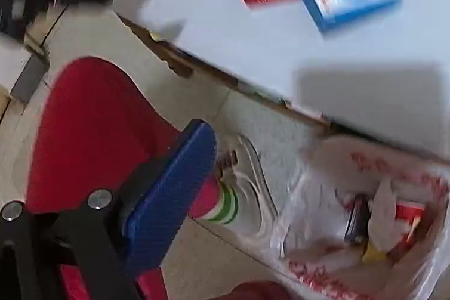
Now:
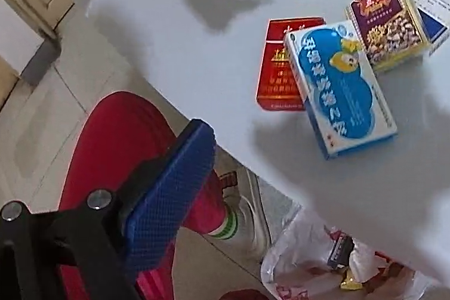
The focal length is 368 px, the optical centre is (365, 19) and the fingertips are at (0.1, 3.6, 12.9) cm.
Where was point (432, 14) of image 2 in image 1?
out of view
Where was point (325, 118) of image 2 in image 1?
out of view
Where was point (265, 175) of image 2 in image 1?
[252, 76]
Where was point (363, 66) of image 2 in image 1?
out of view
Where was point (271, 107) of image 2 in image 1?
out of view
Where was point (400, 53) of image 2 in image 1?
out of view
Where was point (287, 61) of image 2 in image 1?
out of view
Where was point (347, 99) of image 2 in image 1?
out of view
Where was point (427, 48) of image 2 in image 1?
out of view
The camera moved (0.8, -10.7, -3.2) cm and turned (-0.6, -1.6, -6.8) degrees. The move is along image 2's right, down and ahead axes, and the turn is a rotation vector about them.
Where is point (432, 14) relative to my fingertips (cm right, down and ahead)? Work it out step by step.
Same point in image 1: out of view, so can't triangulate
Estimated depth ≈ 34.2 cm
Right of the camera = (x − centre x) × depth ÷ focal length = (432 − 365) × 34.2 ÷ 368 = 6.2 cm
Down from the camera = (y − centre y) × depth ÷ focal length = (14 − 19) × 34.2 ÷ 368 = -0.5 cm
From the fingertips = (right, down, depth) − fingertips = (6.2, -0.5, 34.2) − (0.1, 3.6, 12.9) = (6.1, -4.1, 21.3) cm
Between the fingers? no
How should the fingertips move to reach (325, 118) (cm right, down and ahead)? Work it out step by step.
Same point in image 1: out of view, so can't triangulate
Estimated depth ≈ 27.2 cm
Right of the camera ≈ -3.1 cm
Down from the camera ≈ 7.5 cm
From the fingertips = (right, down, depth) − fingertips = (-3.1, 7.5, 27.2) − (0.1, 3.6, 12.9) = (-3.2, 3.9, 14.3) cm
Between the fingers? no
